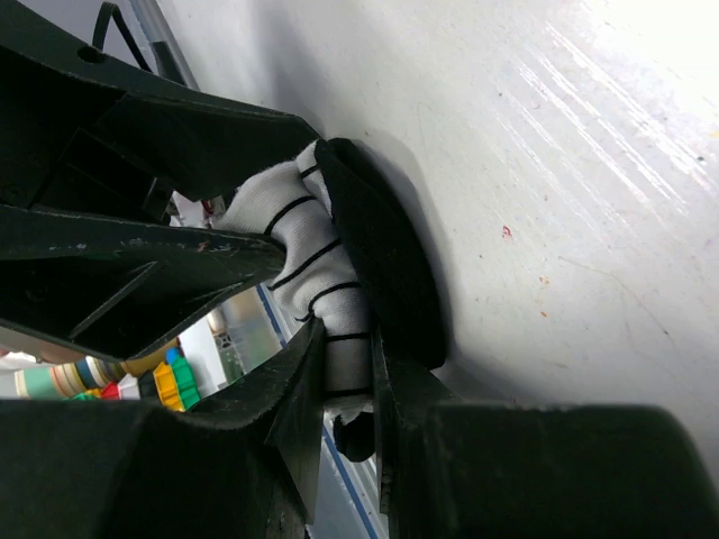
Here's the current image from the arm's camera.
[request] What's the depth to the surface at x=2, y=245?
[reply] about 110 millimeters
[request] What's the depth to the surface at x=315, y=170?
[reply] about 129 millimeters
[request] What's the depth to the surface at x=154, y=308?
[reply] about 147 millimeters
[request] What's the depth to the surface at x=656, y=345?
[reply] about 61 millimeters
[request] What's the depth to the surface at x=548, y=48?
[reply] about 60 millimeters
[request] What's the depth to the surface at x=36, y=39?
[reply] about 138 millimeters
